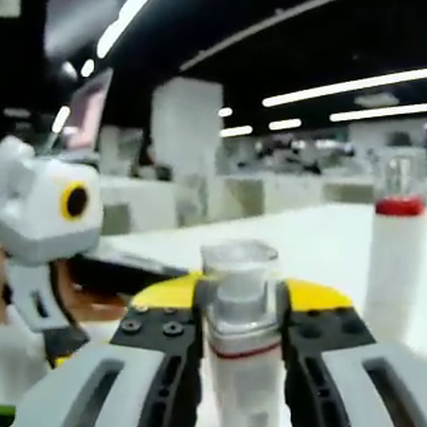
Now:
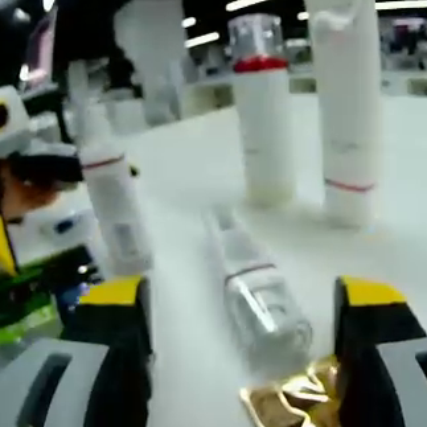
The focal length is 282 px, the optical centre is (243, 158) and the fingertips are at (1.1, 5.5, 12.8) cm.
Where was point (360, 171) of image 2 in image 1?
out of view
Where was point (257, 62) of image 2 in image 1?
[406, 206]
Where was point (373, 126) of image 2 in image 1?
out of view
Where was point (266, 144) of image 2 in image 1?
[399, 297]
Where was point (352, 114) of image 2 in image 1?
out of view
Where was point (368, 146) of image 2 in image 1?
out of view
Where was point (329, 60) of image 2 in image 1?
out of view
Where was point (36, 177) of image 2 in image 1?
[96, 284]
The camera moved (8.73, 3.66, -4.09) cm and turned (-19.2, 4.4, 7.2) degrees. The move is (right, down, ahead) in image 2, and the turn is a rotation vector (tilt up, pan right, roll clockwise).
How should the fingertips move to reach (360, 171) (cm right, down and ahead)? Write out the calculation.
Same point in image 1: out of view, so can't triangulate
Depth by eye ~ 18.1 cm
Right of the camera ~ 8.0 cm
Down from the camera ~ 0.9 cm
From the fingertips = (right, down, depth) - fingertips = (8.0, 0.9, 18.1) - (1.1, 5.5, 12.8) = (6.9, -4.6, 5.3) cm
Would the fingertips close on that exact spot? no
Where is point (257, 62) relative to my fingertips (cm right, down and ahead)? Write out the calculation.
Same point in image 1: (406, 206)
Lens distortion: too large to triangulate
Depth by eye ~ 21.4 cm
Right of the camera ~ 1.1 cm
Down from the camera ~ -7.6 cm
From the fingertips = (right, down, depth) - fingertips = (1.1, -7.6, 21.4) - (1.1, 5.5, 12.8) = (0.0, -13.1, 8.6) cm
Would the fingertips close on that exact spot? no
